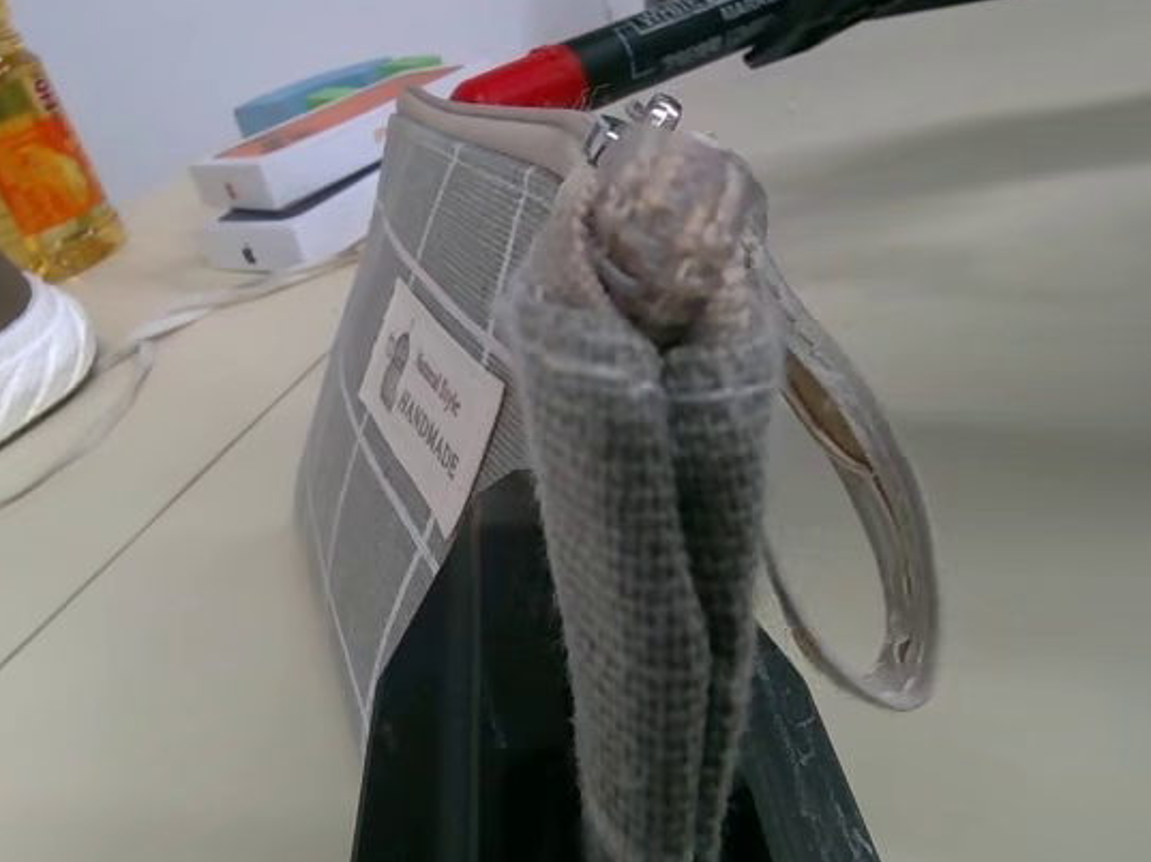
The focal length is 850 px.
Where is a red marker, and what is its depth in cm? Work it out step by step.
Position in the image: (699, 26)
Endpoints: (620, 22), (644, 89)
Size in pixels = sqrt((644 - 620)^2 + (89 - 22)^2) = 71 px
Physical size: about 1.7 cm
Depth = focal length * physical size / size in pixels = 850 * 1.7 / 71 = 20.4 cm
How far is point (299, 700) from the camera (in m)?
0.19
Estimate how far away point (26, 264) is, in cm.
53.4
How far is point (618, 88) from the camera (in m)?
0.21
